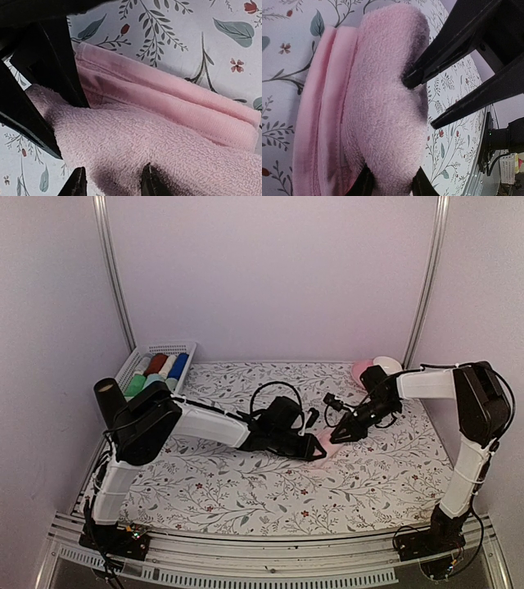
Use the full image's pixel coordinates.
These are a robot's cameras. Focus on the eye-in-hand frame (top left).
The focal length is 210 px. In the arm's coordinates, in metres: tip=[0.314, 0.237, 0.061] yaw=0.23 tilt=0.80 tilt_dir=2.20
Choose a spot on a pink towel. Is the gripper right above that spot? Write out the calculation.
Pink towel: at (173, 136)
Where the gripper would land: (113, 175)
Error right in the picture: about 0.028 m
Error up in the picture: about 0.018 m
Picture right, in the arm's axes = (cos(yaw), sin(yaw)) = (cos(0.23), sin(0.23)) = (0.974, 0.228)
Picture up, in the arm's axes = (-sin(yaw), cos(yaw)) = (-0.228, 0.974)
Move = error right * picture right + error up * picture up = 0.028 * (0.974, 0.228) + 0.018 * (-0.228, 0.974) = (0.023, 0.024) m
New position = tip + move = (0.314, 0.237) + (0.023, 0.024) = (0.337, 0.261) m
Length of the move = sqrt(0.023^2 + 0.024^2) = 0.033 m
Lined up (within 0.02 m)? 0.033 >= 0.02, so no
